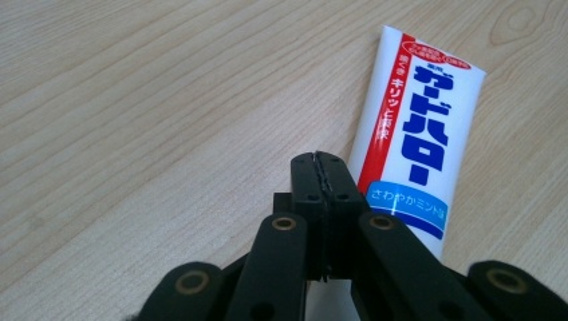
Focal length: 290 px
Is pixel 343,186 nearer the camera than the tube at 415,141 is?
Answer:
Yes
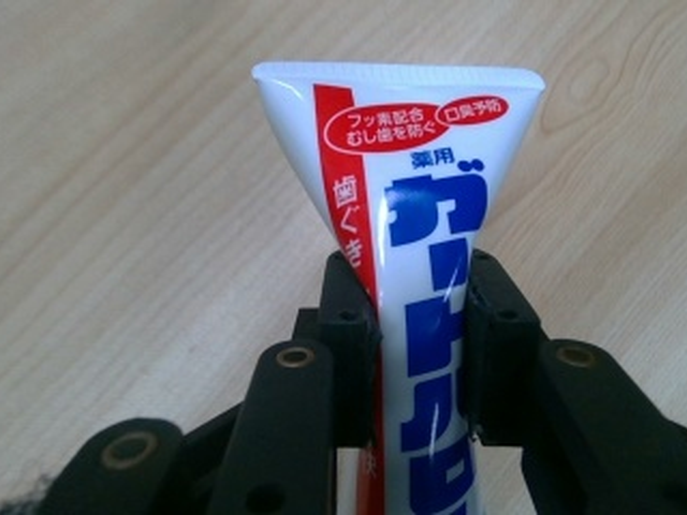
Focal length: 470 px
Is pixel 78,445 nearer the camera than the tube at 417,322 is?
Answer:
No
